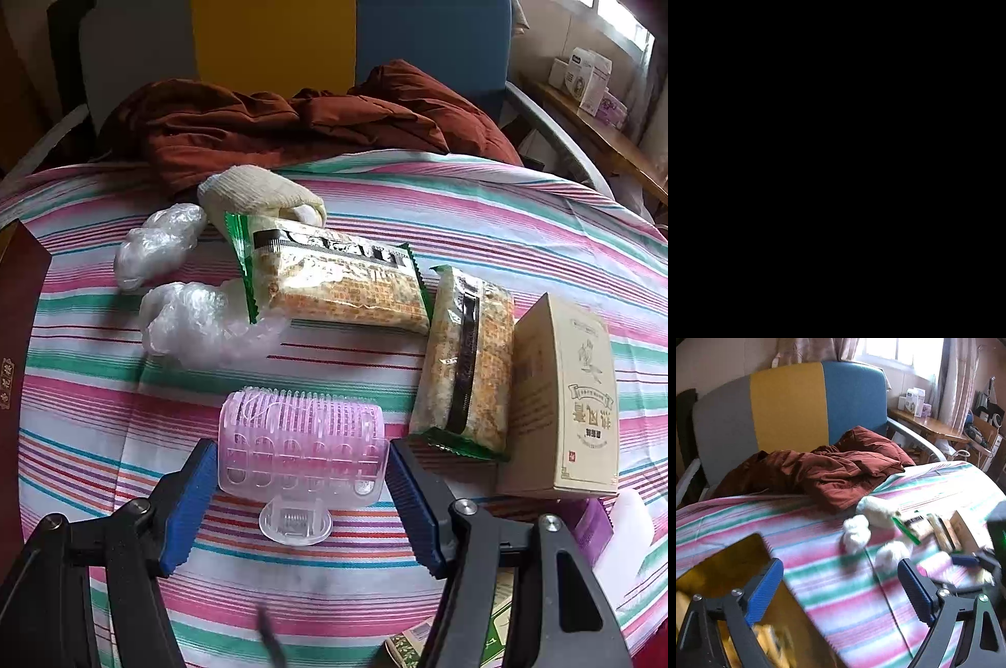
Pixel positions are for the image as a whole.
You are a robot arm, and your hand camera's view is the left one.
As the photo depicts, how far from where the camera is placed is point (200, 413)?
142 mm

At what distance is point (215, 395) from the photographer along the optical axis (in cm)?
14.7

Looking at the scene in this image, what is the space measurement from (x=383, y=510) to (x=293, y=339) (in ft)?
0.321

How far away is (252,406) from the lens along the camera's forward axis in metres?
0.116

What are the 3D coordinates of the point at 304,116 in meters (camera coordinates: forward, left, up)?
(0.215, 0.019, 0.181)

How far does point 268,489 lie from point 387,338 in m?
0.100

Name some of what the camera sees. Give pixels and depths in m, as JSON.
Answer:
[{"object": "striped tabletop", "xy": [486, 205], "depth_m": 0.230}, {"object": "tan box", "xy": [564, 391], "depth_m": 0.110}, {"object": "knit glove", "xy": [256, 194], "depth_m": 0.158}]

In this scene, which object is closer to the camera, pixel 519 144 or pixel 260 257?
pixel 260 257

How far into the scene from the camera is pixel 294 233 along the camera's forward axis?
0.464 ft

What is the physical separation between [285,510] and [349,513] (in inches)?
1.39

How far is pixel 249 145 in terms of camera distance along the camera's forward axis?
0.711ft

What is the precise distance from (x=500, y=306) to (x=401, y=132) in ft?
0.552

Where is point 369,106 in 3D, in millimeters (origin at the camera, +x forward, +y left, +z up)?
(212, -35, 189)

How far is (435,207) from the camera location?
0.223m

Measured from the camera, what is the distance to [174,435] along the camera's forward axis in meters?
0.135

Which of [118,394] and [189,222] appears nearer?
[118,394]

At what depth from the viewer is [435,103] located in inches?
13.68

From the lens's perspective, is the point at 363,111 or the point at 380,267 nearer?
the point at 380,267
